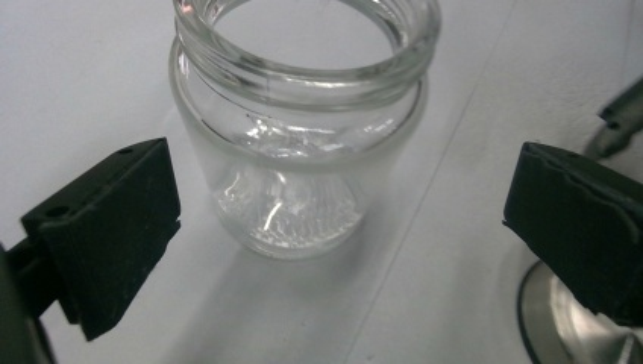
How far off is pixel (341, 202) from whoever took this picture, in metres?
0.162
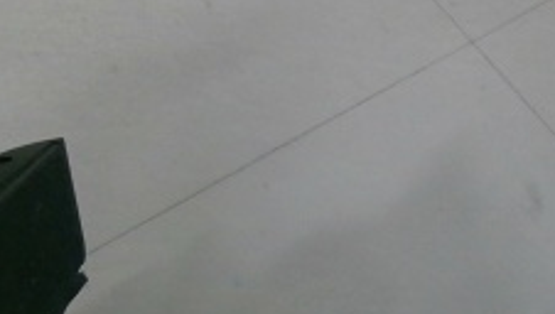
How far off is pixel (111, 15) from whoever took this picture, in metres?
0.155
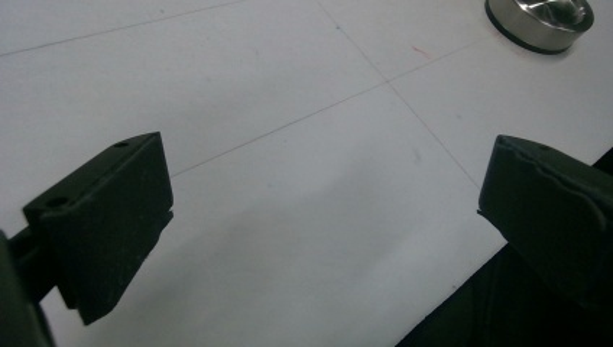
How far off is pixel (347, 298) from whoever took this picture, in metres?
0.127
